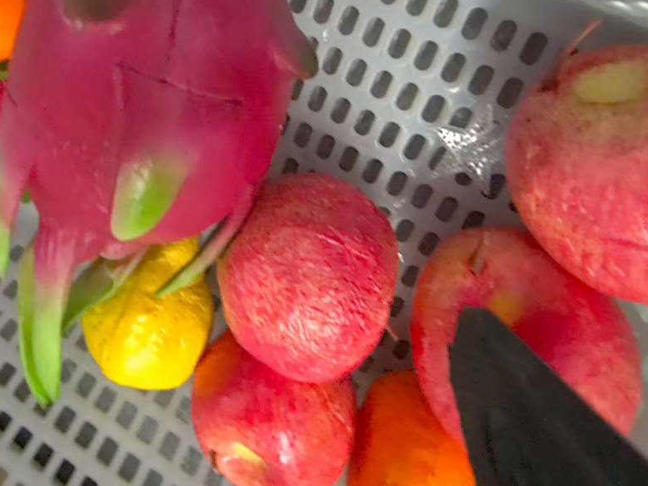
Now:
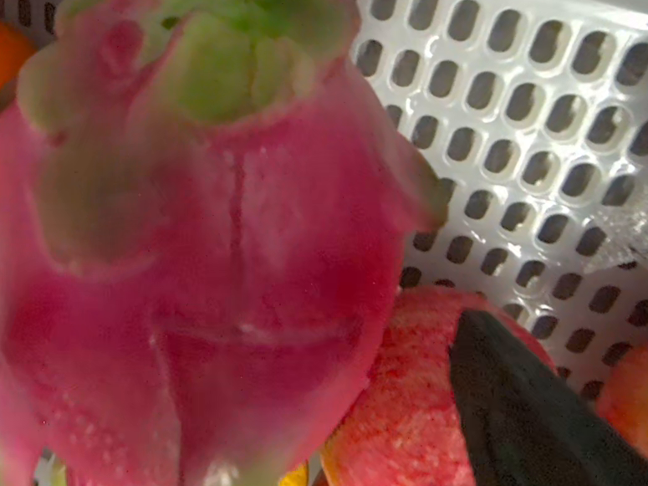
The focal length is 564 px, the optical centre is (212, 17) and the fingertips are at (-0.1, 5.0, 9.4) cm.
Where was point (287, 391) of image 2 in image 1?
[189, 124]
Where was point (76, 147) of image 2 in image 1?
out of view
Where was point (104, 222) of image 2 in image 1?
[98, 2]
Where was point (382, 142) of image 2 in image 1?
[277, 12]
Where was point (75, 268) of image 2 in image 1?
[77, 24]
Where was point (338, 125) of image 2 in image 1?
out of view
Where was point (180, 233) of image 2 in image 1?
[140, 17]
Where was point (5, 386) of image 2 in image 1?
[17, 120]
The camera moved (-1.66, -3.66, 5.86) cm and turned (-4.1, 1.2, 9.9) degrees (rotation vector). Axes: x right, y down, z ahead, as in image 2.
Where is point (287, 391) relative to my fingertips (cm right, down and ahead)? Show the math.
Match in image 1: (189, 124)
Lens distortion: small
With the camera's turn undone = (189, 124) rotated by (4.1, -1.2, -9.9) degrees = (193, 86)
Disparity in y = 86 − 391 = -305 px
Pixels from centre = 86 − 17 = 69 px
Depth = (focal length × move down − pixels from centre × move ahead) / disparity = (564 × (-3.66) − 69 × 5.86) / (-305) = (-2064.24 − 404.34) / (-305) = -2468.58 / (-305) = 8.1 cm
Right of the camera ≈ 1.1 cm
Down from the camera ≈ 5.0 cm
From the fingertips = (right, down, depth) − fingertips = (1.1, 5.0, 8.1) − (-0.1, 5.0, 9.4) = (1.2, 0.0, -1.3) cm
Between the fingers? yes
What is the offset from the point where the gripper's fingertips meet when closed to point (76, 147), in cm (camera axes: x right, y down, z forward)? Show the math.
Match in image 1: out of view, so can't triangulate
Depth ≈ 8.8 cm
Right of the camera = (x − centre x) × depth / focal length = (76 − 212) × 8.8 / 564 = -2.1 cm
Down from the camera = (y − centre y) × depth / focal length = (147 − 17) × 8.8 / 564 = 2.0 cm
From the fingertips = (right, down, depth) − fingertips = (-2.1, 2.0, 8.8) − (-0.1, 5.0, 9.4) = (-2.0, -3.0, -0.6) cm
Between the fingers? no
